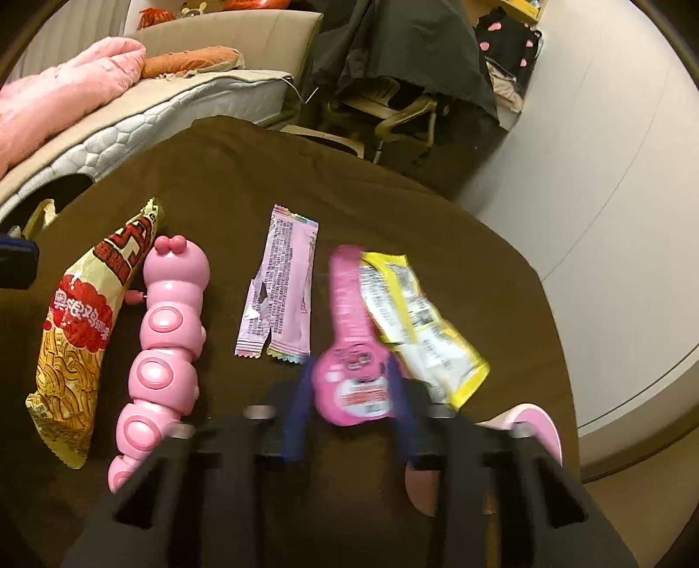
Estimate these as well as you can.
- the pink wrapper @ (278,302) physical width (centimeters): 3.6
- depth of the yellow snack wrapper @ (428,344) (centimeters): 15.7
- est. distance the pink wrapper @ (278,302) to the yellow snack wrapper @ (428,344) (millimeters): 92
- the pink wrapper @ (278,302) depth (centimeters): 14.8
